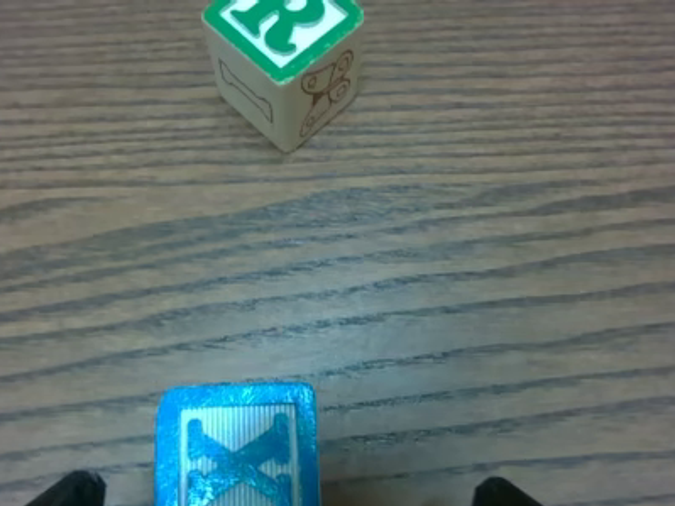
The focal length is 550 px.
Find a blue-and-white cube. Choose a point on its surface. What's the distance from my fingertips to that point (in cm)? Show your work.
Where the fingertips would meet: pixel (303, 503), depth ≈ 9.5 cm
Blue-and-white cube: pixel (235, 430), depth ≈ 10.4 cm
Forward = object depth - fingertip depth = 10.4 - 9.5 = 0.9 cm
Right of the fingertips ≈ -1.3 cm
Down from the fingertips ≈ -1.1 cm
Total distance = sqrt(forward^2 + right^2 + down^2) = sqrt(0.9^2 + (-1.3)^2 + (-1.1)^2) = 1.9 cm
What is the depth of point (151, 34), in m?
0.166
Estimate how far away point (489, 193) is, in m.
0.151
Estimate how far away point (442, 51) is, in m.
0.164
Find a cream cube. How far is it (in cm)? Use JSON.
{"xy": [285, 43], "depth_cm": 12.9}
